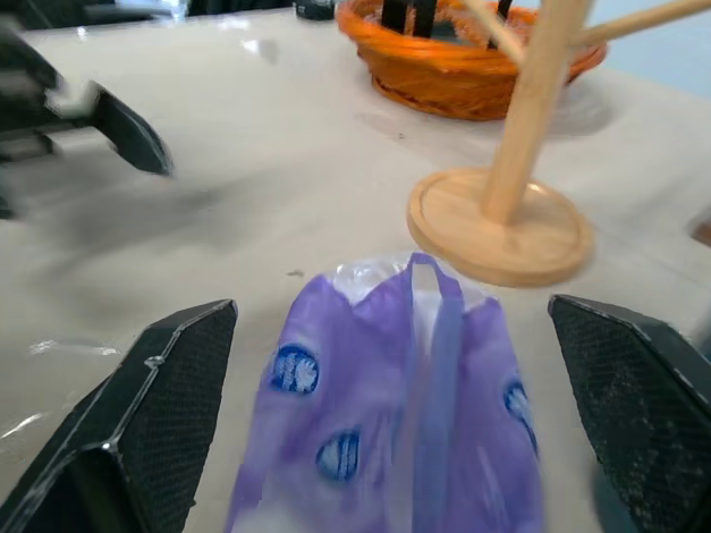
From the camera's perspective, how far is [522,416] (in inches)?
6.16

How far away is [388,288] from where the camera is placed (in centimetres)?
18.8

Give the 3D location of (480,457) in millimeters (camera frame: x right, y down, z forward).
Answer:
(41, 64, 149)

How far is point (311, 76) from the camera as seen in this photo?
1.503ft

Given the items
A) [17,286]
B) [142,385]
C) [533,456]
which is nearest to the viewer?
[142,385]

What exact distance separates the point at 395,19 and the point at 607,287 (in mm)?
327

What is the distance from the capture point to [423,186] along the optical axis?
0.959 feet

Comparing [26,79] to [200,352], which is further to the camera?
[26,79]

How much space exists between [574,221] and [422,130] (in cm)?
15.7

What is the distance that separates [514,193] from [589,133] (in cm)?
20.8

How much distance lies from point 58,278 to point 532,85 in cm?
25.4

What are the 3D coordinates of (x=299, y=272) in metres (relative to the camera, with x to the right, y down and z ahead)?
(-0.029, 0.003, 0.233)

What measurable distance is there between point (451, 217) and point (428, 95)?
0.18 m

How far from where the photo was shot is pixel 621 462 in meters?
0.08

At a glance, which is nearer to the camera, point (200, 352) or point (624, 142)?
point (200, 352)

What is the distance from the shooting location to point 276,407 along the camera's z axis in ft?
0.50

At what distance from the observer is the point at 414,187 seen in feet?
0.96

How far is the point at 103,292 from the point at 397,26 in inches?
14.52

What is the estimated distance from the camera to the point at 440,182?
0.980 ft

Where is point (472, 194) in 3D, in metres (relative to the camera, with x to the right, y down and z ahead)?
(0.075, -0.046, 0.288)

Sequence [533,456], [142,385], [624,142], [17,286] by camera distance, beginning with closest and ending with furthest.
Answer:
[142,385] → [533,456] → [17,286] → [624,142]

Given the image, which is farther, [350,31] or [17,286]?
[350,31]

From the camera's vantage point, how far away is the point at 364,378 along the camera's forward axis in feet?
0.53
